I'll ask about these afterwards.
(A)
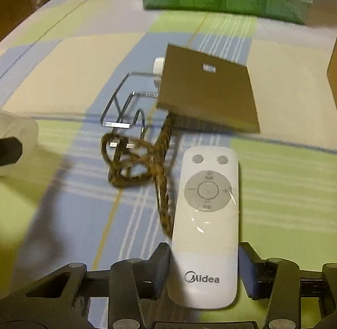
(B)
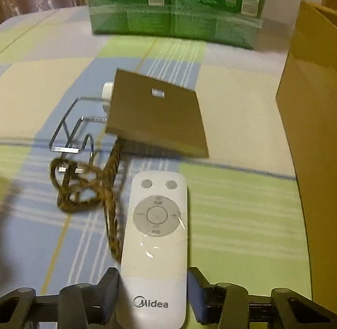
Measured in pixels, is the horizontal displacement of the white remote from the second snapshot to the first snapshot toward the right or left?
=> right
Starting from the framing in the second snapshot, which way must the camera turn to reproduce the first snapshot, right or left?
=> left
